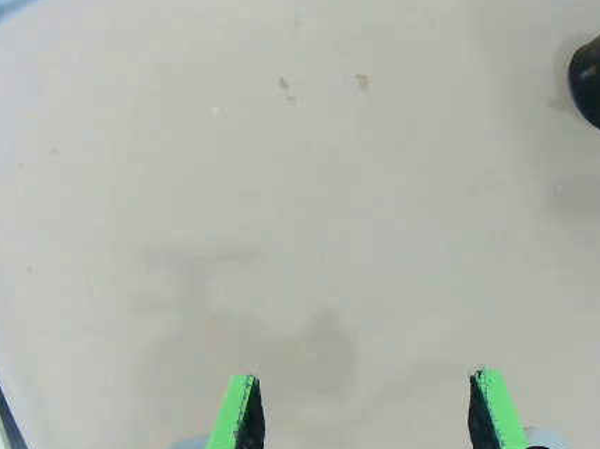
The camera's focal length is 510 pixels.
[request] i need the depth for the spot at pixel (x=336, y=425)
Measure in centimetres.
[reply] Somewhere near 35.2cm.
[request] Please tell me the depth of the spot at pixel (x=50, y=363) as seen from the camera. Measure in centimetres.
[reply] It's about 36.2cm away.
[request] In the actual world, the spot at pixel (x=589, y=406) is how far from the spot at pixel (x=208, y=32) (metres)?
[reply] Close to 0.425m.
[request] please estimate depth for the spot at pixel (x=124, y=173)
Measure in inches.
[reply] The depth is 14.4in.
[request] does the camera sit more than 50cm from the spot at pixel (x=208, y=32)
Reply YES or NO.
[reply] NO
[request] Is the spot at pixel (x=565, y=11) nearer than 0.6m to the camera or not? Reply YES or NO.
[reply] YES
